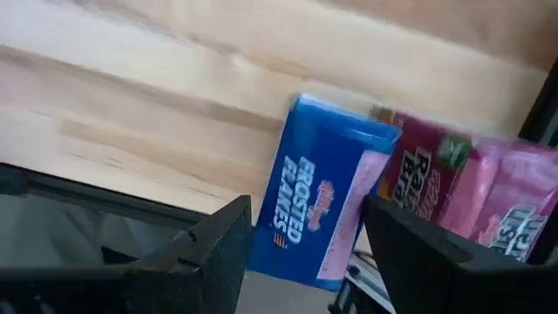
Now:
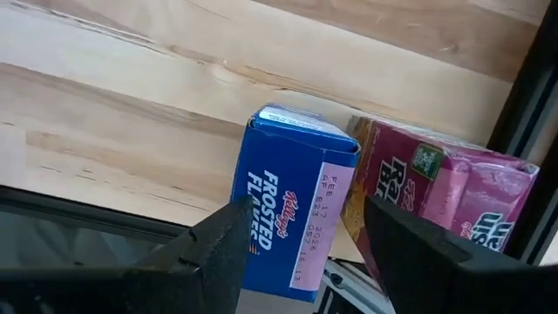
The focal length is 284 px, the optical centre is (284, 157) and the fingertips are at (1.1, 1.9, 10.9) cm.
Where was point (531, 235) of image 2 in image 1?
out of view
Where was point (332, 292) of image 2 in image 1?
[349, 284]
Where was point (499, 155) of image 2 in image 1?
[531, 145]
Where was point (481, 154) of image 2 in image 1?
[512, 145]
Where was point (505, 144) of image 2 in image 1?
[538, 135]
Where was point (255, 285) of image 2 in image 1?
[283, 275]
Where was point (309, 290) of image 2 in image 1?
[336, 280]
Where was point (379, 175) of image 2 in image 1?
[402, 167]
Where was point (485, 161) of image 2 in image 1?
[515, 153]
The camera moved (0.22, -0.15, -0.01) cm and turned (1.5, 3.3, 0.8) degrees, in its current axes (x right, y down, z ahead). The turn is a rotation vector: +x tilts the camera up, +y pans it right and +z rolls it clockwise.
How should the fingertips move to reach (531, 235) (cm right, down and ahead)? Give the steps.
In image 1: out of view, so can't triangulate
Estimated depth ~ 22.9 cm
Right of the camera ~ 20.1 cm
Down from the camera ~ 6.4 cm
From the fingertips = (right, down, depth) - fingertips = (20.1, 6.4, 22.9) - (1.1, 1.9, 10.9) = (19.0, 4.5, 12.0) cm
Between the fingers? no
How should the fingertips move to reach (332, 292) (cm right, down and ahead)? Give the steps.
In image 1: (349, 284)
Lens distortion: small
Corrected for the turn = (349, 284) rotated by (-1.5, -3.3, -0.8) degrees = (334, 291)
Disparity in x = 334 - 332 = 2 px, too small to triangulate
Estimated depth ~ 23.5 cm
Right of the camera = (x - centre x) * depth / focal length = (332 - 284) * 23.5 / 284 = 4.0 cm
Down from the camera = (y - centre y) * depth / focal length = (292 - 157) * 23.5 / 284 = 11.2 cm
From the fingertips = (right, down, depth) - fingertips = (4.0, 11.2, 23.5) - (1.1, 1.9, 10.9) = (2.9, 9.3, 12.6) cm
Between the fingers? no
